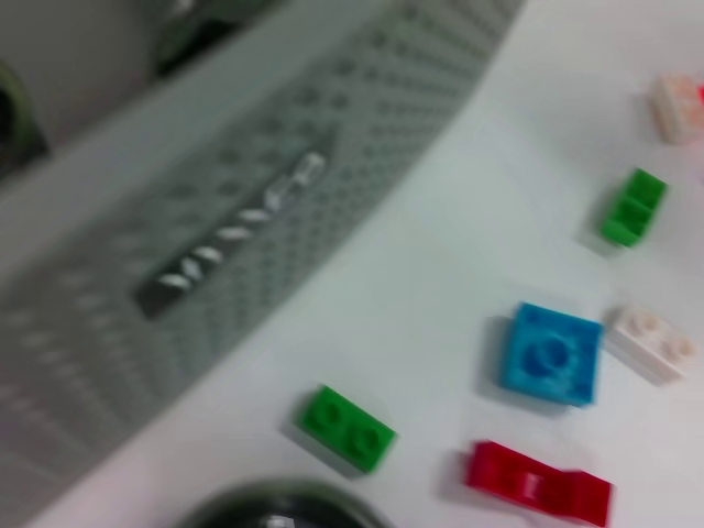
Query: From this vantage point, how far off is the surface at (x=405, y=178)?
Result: Looks like 28.1 centimetres.
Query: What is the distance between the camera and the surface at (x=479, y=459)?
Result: The surface at (x=479, y=459) sits about 22.9 centimetres away.
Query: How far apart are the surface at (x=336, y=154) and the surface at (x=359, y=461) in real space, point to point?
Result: They're about 10.9 centimetres apart.
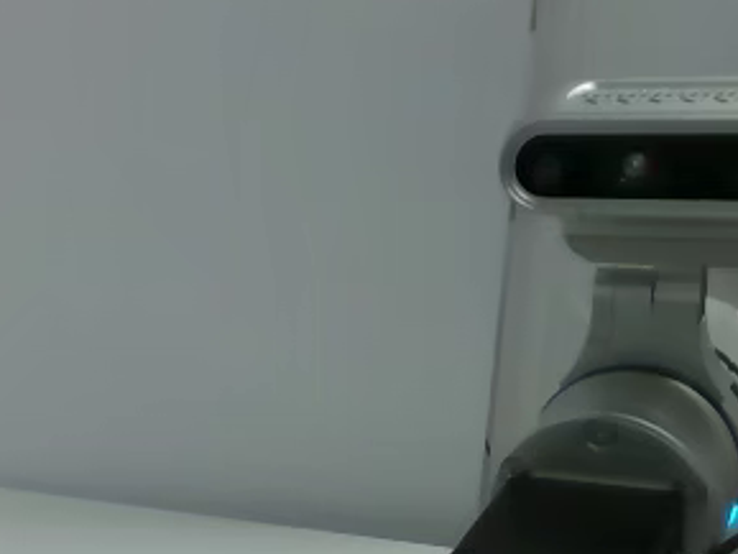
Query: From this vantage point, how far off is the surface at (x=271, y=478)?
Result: Looks like 88.8 centimetres.
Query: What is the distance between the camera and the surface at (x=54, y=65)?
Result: The surface at (x=54, y=65) sits about 86.9 centimetres away.
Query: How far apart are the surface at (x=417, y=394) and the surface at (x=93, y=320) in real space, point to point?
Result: They're about 19.0 centimetres apart.
